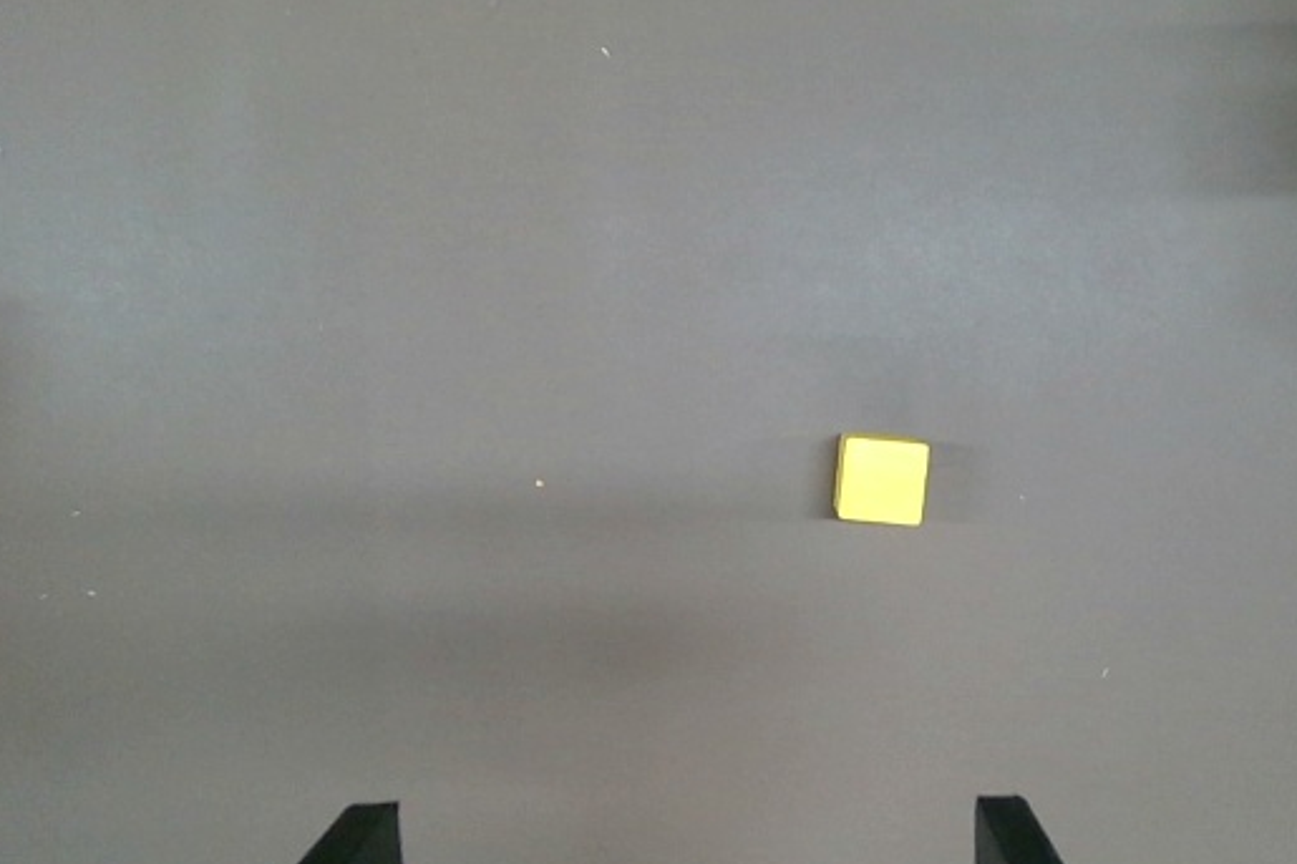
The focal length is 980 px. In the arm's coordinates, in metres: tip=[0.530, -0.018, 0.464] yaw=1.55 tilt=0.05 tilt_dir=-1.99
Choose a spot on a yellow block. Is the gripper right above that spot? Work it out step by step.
Yellow block: pixel (880, 469)
Where the gripper would land: (766, 485)
Offset right in the image ≈ 0.069 m
Offset up in the image ≈ 0.014 m
Image right, in the arm's axes = (cos(yaw), sin(yaw)) = (cos(1.55), sin(1.55)) = (0.021, 1.000)
Image up, in the arm's axes = (-sin(yaw), cos(yaw)) = (-1.000, 0.021)
Move = offset right · image right + offset up · image up = 0.069 · (0.021, 1.000) + 0.014 · (-1.000, 0.021) = (-0.013, 0.069) m
New position = tip + move = (0.530, -0.018) + (-0.013, 0.069) = (0.517, 0.051) m
Distance to move = √((-0.013)² + 0.069²) = 0.070 m
Lined up (within 0.02 m)? 0.070 ≥ 0.02, so no
